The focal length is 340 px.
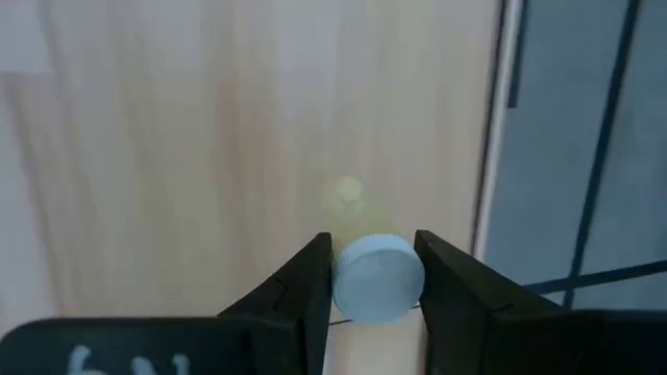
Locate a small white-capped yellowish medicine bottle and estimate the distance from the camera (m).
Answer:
(377, 276), 0.091 m

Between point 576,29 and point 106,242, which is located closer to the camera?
point 106,242

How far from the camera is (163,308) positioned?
0.164 metres

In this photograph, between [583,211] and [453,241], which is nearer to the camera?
[453,241]

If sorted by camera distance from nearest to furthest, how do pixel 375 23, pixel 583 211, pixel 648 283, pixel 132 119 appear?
1. pixel 132 119
2. pixel 375 23
3. pixel 583 211
4. pixel 648 283

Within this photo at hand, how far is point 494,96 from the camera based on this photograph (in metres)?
0.200

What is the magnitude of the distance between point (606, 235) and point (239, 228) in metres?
1.994

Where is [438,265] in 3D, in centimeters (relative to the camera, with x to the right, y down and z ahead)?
(2.4, 1.8, 8.2)

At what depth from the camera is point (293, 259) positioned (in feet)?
0.274

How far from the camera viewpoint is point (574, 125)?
138.3 centimetres

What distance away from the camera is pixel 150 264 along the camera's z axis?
15.7 cm

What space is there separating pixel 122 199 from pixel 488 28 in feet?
0.650

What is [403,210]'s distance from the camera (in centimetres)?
19.1

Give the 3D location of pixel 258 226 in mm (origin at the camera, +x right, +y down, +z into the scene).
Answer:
(-39, 18, 168)

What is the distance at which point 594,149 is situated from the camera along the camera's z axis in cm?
145.3

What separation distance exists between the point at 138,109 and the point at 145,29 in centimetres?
3.2

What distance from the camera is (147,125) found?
0.142 metres

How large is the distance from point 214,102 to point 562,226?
5.745 feet
